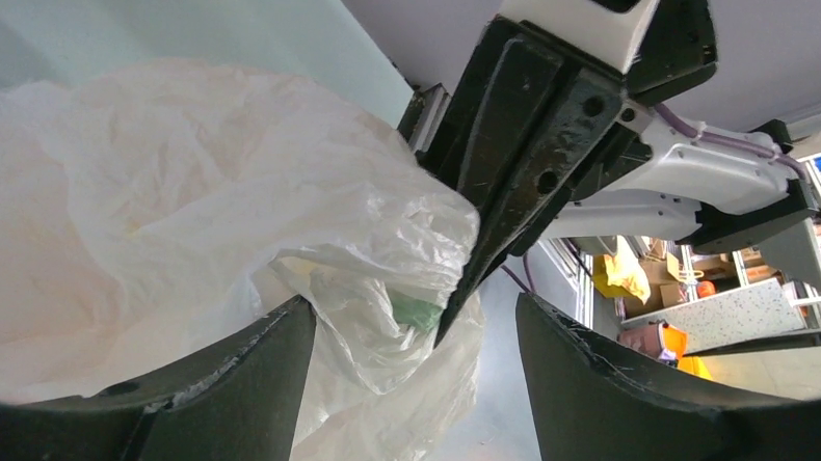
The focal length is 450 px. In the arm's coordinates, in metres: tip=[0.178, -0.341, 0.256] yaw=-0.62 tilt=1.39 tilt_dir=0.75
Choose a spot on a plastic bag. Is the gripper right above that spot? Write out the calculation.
Plastic bag: pixel (129, 183)
Where the gripper would land: (143, 377)
Error right in the image ≈ -0.069 m
Error up in the image ≈ 0.060 m
Image right, in the arm's axes = (cos(yaw), sin(yaw)) = (cos(-0.62), sin(-0.62)) = (0.814, -0.581)
Image up, in the arm's axes = (-sin(yaw), cos(yaw)) = (0.581, 0.814)
Move = error right · image right + error up · image up = -0.069 · (0.814, -0.581) + 0.060 · (0.581, 0.814) = (-0.021, 0.089) m
New position = tip + move = (0.178, -0.341) + (-0.021, 0.089) = (0.157, -0.252) m
Distance to move = √((-0.021)² + 0.089²) = 0.091 m
Lined up (within 0.02 m)? 0.091 ≥ 0.02, so no
